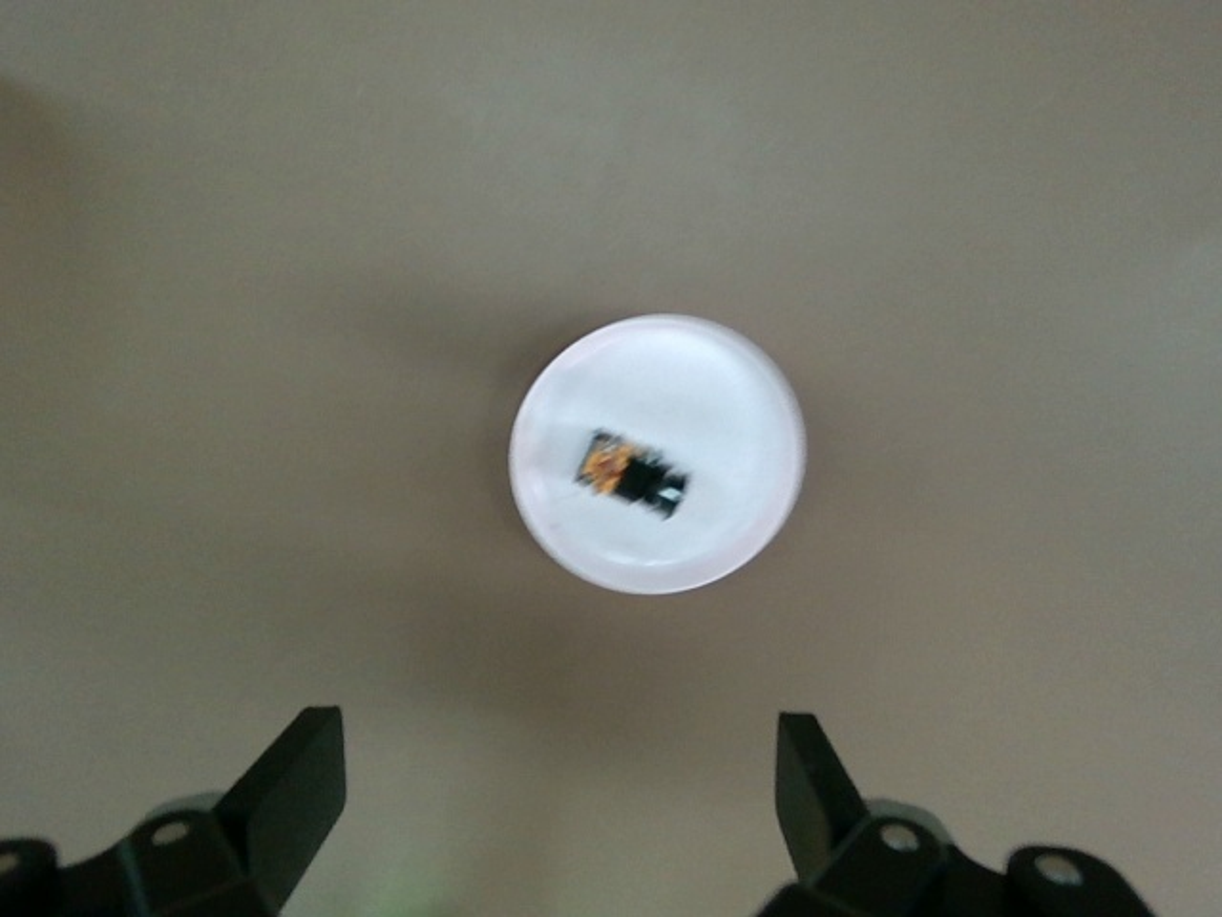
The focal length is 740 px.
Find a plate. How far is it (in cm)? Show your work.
Location: (680, 386)
Edge pixels: (510, 454), (804, 454)
Size in pixels = 804 - 510 = 294 px
Actual size ≈ 18.9 cm
Distance = focal length · actual size / size in pixels = 740 · 18.9 / 294 = 47.6 cm
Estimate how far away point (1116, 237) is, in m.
0.454
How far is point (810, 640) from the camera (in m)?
0.531
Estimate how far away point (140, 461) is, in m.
0.484
